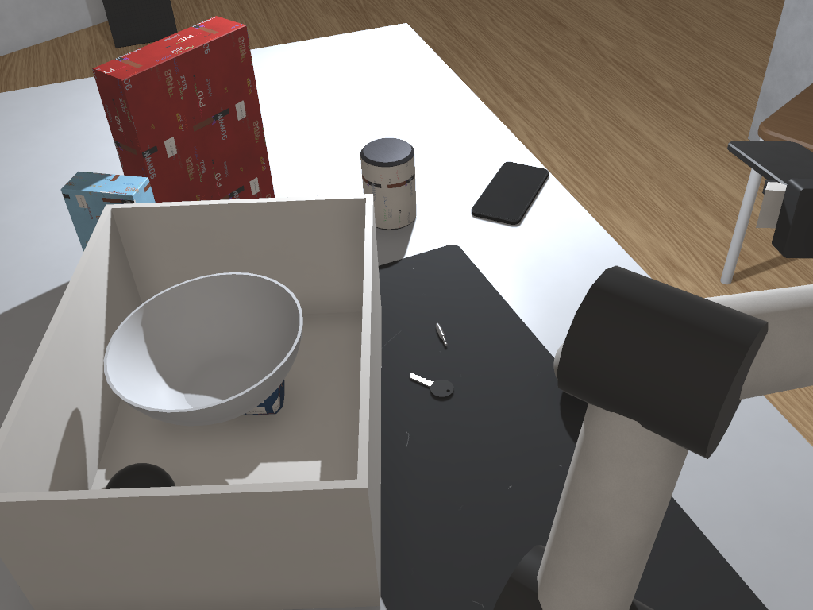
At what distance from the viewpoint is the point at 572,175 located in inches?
102.84

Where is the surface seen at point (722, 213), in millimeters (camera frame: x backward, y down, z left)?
(-2421, -275, -947)

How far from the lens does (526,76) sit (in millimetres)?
3172

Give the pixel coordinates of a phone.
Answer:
(775,159)

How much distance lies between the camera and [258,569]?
667 millimetres

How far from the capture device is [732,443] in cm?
83.3

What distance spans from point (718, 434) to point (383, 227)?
0.781 meters

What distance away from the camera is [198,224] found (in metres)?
0.915

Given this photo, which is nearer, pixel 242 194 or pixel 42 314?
pixel 42 314

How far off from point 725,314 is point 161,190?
2.596 feet

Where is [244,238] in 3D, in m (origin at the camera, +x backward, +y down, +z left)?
(-0.929, -0.076, 0.187)

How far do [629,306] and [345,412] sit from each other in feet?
1.730

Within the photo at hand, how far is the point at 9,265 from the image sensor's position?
3.642ft

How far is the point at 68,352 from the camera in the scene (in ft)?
2.536

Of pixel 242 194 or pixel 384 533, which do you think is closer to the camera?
pixel 384 533

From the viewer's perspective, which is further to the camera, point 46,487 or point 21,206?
point 21,206

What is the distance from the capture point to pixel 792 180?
636 mm

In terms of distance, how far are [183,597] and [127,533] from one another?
10.0cm

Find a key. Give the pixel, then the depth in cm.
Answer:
(436, 386), 90.4 cm
